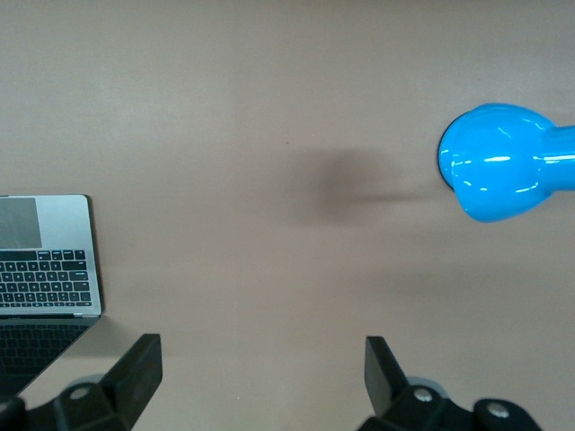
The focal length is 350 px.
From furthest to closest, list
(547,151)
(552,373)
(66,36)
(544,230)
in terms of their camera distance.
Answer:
(552,373) → (544,230) → (66,36) → (547,151)

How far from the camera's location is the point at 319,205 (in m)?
0.573

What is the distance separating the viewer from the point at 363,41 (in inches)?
20.87

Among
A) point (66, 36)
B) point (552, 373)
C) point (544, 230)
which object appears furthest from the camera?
point (552, 373)

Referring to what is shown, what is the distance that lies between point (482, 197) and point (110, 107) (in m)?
0.539

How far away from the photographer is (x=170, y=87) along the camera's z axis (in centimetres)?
54.2

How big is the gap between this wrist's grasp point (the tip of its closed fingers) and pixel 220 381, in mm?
534

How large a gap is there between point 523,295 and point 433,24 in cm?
47.5

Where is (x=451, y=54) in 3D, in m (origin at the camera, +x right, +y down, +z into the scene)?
(0.250, -0.252, 0.533)

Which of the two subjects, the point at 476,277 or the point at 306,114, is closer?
the point at 306,114

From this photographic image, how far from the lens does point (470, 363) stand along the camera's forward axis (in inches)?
24.42

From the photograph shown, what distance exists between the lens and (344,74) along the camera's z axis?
1.766 ft

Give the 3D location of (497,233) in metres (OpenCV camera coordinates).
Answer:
(0.349, 0.027, 0.580)

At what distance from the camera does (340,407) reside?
2.088ft

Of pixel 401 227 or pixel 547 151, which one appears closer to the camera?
pixel 547 151

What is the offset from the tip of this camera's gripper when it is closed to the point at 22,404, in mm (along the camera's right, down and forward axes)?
(-73, -1, -55)

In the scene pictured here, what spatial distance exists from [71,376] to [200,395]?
23.8 cm

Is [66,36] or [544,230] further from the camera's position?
[544,230]

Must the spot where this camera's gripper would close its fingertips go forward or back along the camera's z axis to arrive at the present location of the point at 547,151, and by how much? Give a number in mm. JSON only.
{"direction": "forward", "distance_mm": 119}

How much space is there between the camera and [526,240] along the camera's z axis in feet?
1.909

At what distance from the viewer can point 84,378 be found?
628mm

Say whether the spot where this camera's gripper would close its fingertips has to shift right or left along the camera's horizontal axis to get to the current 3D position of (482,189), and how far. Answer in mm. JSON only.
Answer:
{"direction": "right", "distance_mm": 193}

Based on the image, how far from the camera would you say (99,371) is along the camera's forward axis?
0.625 m

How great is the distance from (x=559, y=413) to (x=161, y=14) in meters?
0.968

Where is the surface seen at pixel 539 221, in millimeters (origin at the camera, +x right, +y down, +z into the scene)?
(418, 7, 576)

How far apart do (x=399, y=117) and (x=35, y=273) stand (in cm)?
65.6

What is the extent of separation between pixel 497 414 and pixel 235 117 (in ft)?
1.715
